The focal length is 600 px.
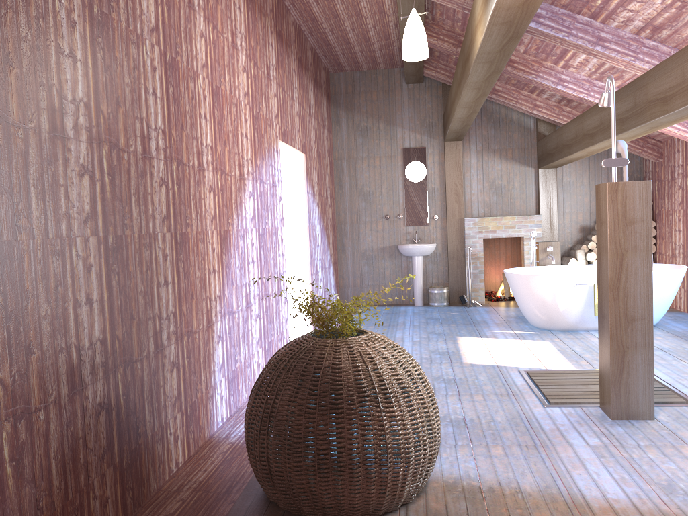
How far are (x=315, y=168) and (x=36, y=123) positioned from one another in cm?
567

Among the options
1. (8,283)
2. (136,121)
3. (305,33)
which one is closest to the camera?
(8,283)

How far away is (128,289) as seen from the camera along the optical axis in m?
2.79

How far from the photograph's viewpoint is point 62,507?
223 centimetres

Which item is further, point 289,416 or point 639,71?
point 639,71

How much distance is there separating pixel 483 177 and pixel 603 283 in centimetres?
546

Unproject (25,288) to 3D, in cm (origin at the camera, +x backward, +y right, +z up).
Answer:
(-207, -111, -11)

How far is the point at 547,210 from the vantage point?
887cm

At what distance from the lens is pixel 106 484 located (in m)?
2.54

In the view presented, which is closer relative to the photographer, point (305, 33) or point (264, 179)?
point (264, 179)

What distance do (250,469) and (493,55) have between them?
3.23 meters

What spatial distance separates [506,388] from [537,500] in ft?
5.99

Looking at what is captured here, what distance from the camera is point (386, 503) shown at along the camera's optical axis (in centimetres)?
261

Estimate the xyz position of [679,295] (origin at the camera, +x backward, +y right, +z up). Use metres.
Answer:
(-7.65, 4.31, -0.48)

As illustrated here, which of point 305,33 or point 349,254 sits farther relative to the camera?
point 349,254

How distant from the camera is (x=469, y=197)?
908 cm

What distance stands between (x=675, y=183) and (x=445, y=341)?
12.8ft

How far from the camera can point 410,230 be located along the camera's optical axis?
9222 millimetres

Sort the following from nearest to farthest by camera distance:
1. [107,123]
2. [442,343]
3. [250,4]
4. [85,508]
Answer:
[85,508]
[107,123]
[250,4]
[442,343]

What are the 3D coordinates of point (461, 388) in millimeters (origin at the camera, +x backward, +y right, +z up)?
(-4552, 901, -998)

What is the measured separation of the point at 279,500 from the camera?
2.70 m

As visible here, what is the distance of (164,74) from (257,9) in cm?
229

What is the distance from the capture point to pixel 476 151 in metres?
9.03
